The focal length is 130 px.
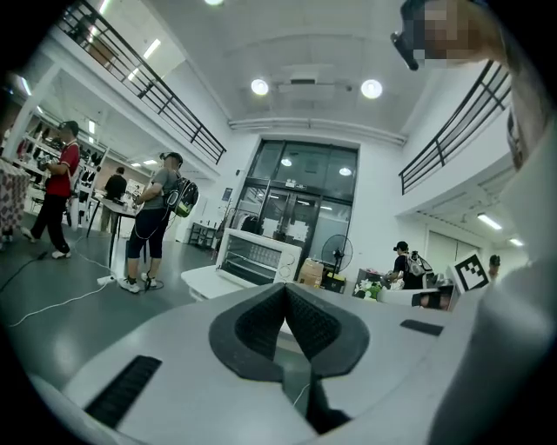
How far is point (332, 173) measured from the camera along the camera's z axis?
365.8cm

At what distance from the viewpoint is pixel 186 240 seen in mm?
3501

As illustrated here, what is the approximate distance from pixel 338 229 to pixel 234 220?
3.037 m

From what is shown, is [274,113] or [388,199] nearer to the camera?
[388,199]

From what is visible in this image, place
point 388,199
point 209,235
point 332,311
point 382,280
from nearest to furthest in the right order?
point 332,311 < point 382,280 < point 388,199 < point 209,235

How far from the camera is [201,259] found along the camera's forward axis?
2801 millimetres

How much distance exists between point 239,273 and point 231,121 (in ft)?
18.024

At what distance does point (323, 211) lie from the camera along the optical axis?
349.8 cm

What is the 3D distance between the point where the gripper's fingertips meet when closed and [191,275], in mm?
647

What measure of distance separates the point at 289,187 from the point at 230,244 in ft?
10.838

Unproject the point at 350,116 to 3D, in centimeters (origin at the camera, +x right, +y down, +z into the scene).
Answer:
(212.5, -325.0, 315.4)

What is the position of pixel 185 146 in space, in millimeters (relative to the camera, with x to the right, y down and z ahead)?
(-2545, -1985, 2773)

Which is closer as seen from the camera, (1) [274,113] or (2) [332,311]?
(2) [332,311]

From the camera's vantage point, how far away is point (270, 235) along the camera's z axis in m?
3.653

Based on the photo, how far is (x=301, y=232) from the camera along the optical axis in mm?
3493

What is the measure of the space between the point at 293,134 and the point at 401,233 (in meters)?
4.291

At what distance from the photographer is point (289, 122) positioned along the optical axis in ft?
11.983

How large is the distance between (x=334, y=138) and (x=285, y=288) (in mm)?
4628

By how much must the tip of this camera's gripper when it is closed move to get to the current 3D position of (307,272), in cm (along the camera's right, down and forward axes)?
(53.4, 102.4, 248.9)

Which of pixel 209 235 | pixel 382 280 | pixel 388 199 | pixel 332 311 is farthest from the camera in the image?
pixel 209 235

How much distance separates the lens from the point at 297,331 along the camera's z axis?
3.37 inches

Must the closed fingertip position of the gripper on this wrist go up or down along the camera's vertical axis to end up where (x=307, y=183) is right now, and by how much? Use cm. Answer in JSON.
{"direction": "up", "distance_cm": 114.1}

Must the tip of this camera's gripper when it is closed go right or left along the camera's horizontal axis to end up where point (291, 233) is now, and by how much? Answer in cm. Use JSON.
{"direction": "right", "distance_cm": 25.4}

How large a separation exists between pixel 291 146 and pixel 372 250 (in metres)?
4.004

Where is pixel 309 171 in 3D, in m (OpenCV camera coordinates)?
(0.849, -1.500, 3.824)

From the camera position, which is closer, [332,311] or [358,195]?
[332,311]

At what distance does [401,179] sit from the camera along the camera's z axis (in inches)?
111.31
